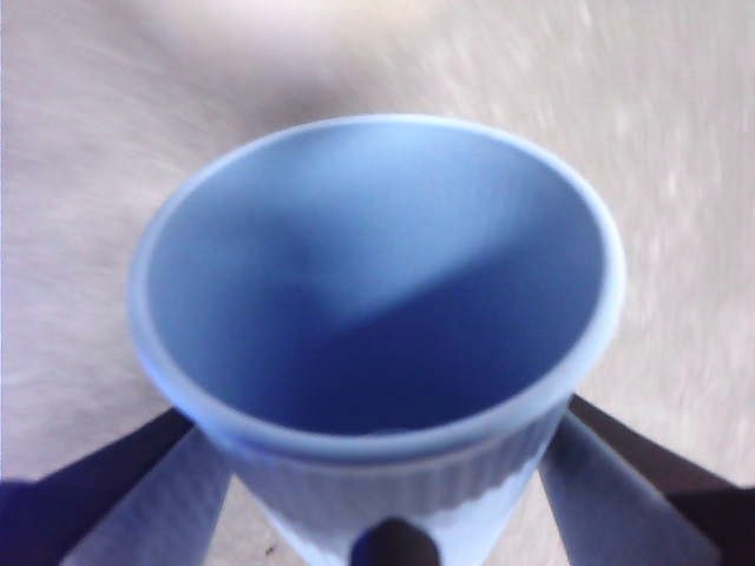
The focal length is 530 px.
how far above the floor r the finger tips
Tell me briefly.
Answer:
I'd estimate 86 millimeters.
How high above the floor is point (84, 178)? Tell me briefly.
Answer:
It's 0 millimeters up.
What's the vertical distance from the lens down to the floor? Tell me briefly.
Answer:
The camera is at 186 millimeters.
